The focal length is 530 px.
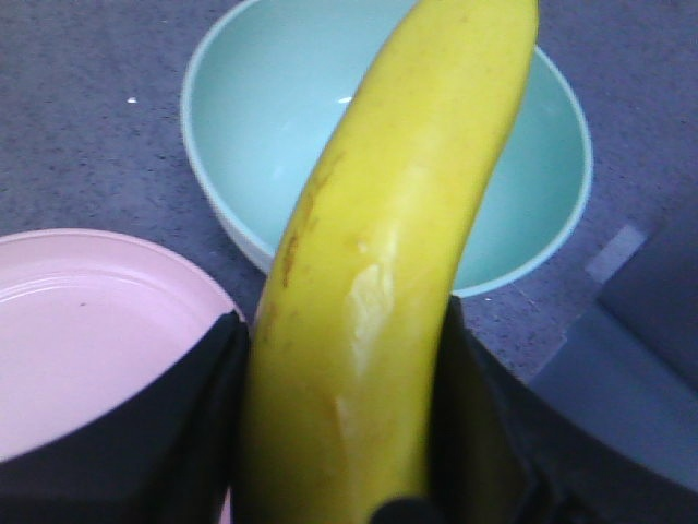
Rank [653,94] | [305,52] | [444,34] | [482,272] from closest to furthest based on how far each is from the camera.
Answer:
[444,34] → [482,272] → [305,52] → [653,94]

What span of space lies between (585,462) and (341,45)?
0.295m

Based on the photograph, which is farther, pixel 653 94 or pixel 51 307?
pixel 653 94

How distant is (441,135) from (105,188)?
0.262 meters

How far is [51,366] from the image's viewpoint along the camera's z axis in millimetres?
258

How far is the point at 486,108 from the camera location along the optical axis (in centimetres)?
11.5

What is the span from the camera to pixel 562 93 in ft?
0.920

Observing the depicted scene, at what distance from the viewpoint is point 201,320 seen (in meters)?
0.274

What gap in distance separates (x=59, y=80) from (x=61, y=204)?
0.097m

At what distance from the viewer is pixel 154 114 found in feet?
1.143

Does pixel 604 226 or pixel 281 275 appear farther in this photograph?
pixel 604 226

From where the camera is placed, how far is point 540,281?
33.7 cm

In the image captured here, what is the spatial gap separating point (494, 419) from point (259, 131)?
25.6cm

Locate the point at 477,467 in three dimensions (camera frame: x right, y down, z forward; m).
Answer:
(0.020, 0.037, 0.086)

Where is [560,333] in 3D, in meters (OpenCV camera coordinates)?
(0.125, 0.057, 0.321)

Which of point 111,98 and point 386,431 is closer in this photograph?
point 386,431

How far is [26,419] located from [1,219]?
0.114 m

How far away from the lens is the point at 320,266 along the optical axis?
0.331 feet

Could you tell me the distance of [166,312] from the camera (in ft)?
0.906

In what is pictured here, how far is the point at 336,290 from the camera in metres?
0.099

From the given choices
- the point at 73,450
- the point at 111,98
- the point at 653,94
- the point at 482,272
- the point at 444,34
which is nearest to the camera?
the point at 73,450

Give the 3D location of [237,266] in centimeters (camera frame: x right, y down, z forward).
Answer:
(-6.4, 1.7, 30.5)

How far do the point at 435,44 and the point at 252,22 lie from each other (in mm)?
192
